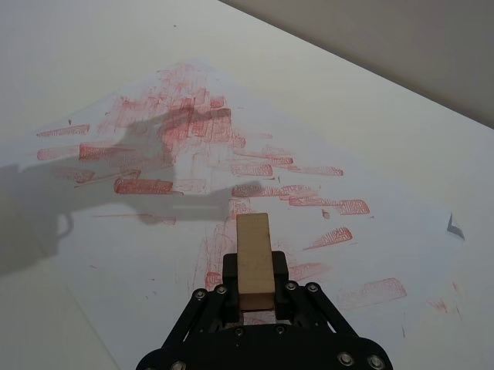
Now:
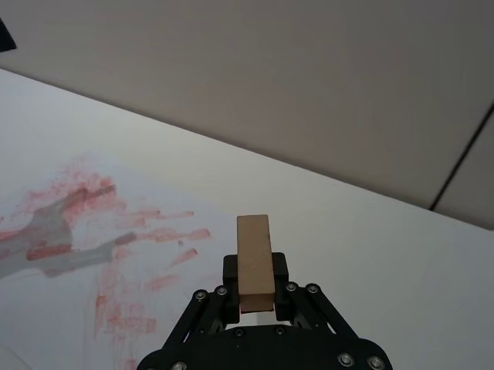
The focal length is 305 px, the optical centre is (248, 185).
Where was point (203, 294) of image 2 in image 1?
on the gripper
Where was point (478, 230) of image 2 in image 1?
out of view
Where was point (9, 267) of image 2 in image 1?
[94, 197]
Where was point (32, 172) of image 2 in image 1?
[125, 73]
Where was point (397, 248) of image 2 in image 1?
out of view
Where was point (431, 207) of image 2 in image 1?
out of view
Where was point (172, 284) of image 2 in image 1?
[315, 276]
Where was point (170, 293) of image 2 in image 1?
hidden
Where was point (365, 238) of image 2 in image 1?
out of view
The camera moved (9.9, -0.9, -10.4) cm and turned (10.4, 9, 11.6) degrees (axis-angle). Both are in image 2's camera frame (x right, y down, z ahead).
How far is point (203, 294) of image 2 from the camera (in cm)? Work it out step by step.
Same point in image 1: it moves with the camera, so can't triangulate
Depth ≈ 14.3 cm
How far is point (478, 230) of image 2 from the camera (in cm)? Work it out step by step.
Same point in image 1: out of view, so can't triangulate
Depth ≈ 34.7 cm
